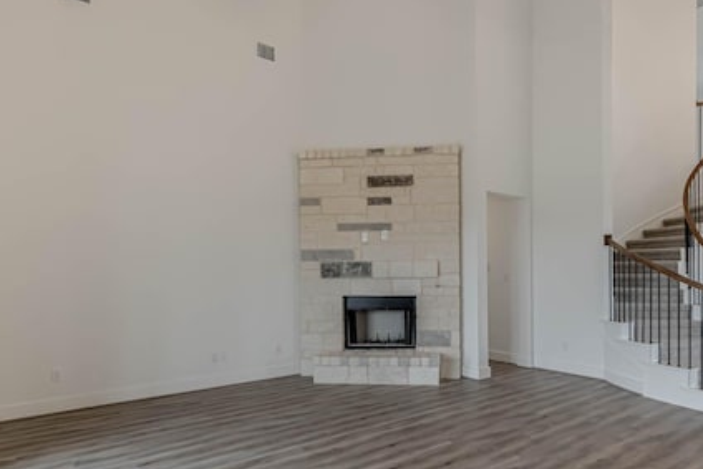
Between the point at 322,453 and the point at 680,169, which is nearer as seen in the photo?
the point at 322,453

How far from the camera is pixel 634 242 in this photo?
7.03 m

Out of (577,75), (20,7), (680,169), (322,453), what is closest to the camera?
(322,453)

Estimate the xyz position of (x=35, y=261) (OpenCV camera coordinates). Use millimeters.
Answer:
(-2853, 258, 5007)

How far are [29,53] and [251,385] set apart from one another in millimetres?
3901

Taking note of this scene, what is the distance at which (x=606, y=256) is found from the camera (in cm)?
591

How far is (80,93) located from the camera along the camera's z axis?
5.36 m

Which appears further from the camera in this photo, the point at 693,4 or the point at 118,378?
the point at 693,4

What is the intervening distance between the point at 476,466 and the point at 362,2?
567 cm

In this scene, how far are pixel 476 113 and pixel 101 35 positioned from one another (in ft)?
13.3

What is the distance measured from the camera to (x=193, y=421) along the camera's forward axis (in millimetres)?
4602

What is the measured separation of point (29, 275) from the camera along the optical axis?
4975 millimetres

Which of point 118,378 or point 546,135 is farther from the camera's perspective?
point 546,135

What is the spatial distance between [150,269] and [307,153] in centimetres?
234

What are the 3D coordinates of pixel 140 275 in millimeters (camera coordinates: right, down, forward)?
(-2165, 444, 5580)

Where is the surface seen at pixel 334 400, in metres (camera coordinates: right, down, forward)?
(-0.17, 1.69, 5.23)

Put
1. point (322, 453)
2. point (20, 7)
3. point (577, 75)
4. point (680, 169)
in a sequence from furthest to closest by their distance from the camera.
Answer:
point (680, 169) → point (577, 75) → point (20, 7) → point (322, 453)

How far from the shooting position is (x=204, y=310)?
599cm

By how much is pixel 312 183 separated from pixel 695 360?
15.7 feet

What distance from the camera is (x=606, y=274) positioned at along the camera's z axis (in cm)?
588

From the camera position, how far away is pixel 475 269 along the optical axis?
241 inches

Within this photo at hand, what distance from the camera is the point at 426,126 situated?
6.44m

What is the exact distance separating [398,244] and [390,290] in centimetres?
59
